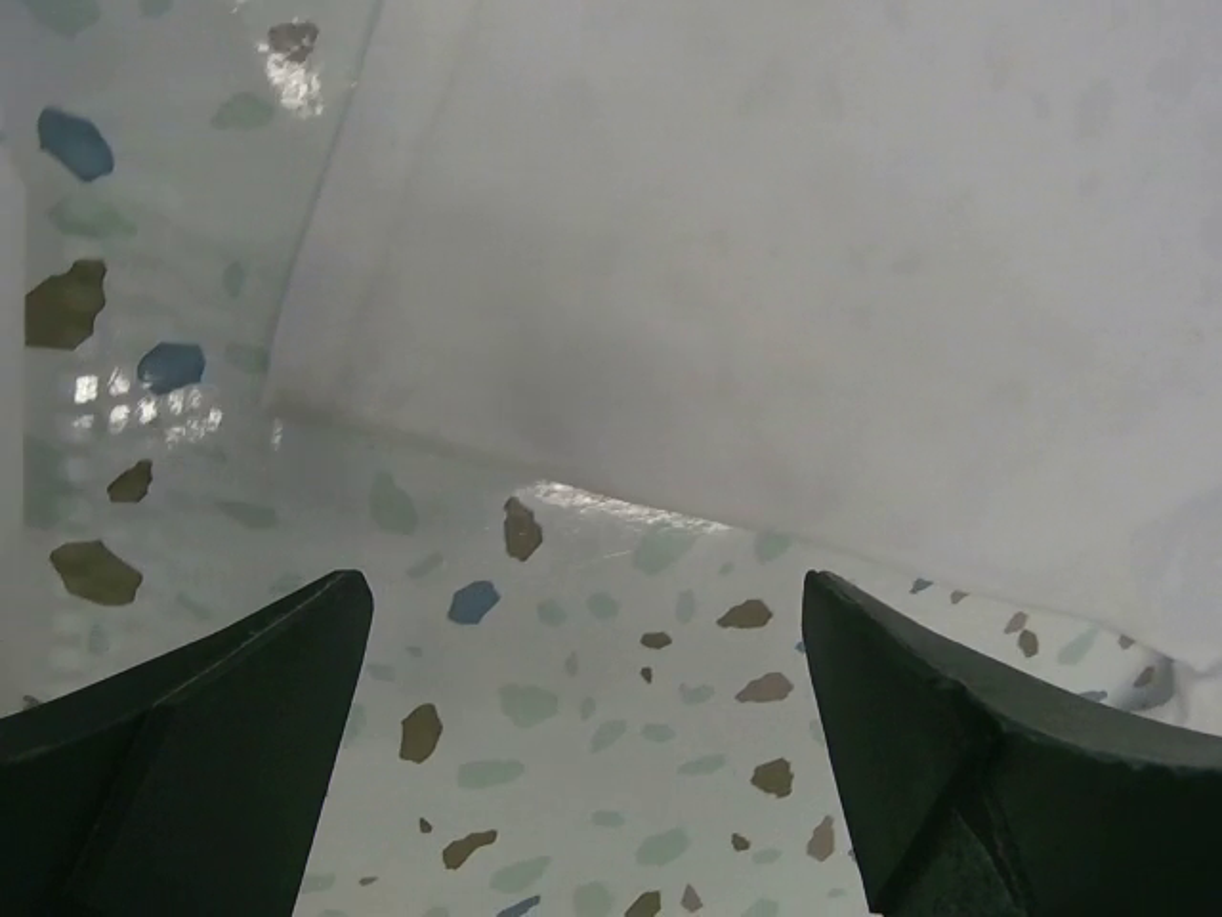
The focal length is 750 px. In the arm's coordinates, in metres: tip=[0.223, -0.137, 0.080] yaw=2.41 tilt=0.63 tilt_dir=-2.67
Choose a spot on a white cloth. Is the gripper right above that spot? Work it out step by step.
White cloth: at (850, 276)
Spot straight below the gripper: (529, 488)
Offset right in the image ≈ 0.097 m
Offset up in the image ≈ 0.059 m
Image right, in the arm's axes = (cos(yaw), sin(yaw)) = (cos(2.41), sin(2.41)) = (-0.744, 0.668)
Image up, in the arm's axes = (-sin(yaw), cos(yaw)) = (-0.668, -0.744)
Move = offset right × image right + offset up × image up = 0.097 × (-0.744, 0.668) + 0.059 × (-0.668, -0.744) = (-0.112, 0.021) m
Target = tip + move = (0.223, -0.137) + (-0.112, 0.021) = (0.111, -0.116) m
Distance to move = √((-0.112)² + 0.021²) = 0.114 m
Lined up (within 0.02 m)? 0.114 ≥ 0.02, so no
